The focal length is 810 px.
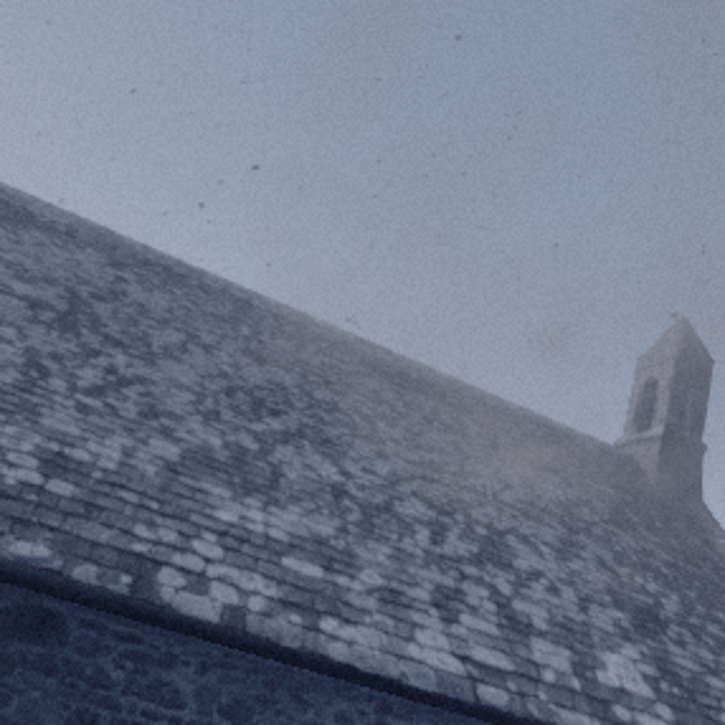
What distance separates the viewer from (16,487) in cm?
946

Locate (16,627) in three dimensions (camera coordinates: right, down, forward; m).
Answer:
(-3.32, 2.59, 8.60)

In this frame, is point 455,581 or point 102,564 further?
point 455,581

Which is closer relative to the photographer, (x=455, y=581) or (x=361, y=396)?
(x=455, y=581)

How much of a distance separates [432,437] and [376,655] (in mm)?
5880

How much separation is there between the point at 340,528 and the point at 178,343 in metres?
4.53

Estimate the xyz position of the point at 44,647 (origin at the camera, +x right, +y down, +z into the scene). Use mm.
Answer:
(-3068, 2812, 8623)

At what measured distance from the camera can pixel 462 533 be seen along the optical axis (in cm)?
1266

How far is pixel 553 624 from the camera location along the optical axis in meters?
11.7

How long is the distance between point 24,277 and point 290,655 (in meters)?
7.82

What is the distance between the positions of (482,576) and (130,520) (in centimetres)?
508

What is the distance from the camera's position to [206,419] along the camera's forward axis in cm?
1221

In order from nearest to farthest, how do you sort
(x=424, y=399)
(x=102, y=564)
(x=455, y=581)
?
(x=102, y=564), (x=455, y=581), (x=424, y=399)

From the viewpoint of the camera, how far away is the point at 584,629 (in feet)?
39.1

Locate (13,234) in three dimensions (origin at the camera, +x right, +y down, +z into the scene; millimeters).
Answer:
(-5913, -2235, 14878)

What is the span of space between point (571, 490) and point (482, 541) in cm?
378

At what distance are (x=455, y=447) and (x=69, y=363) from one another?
266 inches

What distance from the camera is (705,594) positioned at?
47.9 ft

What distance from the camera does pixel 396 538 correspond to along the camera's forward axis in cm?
1177

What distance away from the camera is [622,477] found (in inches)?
689

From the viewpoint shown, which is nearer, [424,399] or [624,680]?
[624,680]

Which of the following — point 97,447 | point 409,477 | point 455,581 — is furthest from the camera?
point 409,477

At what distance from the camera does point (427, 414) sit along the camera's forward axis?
15.8 meters
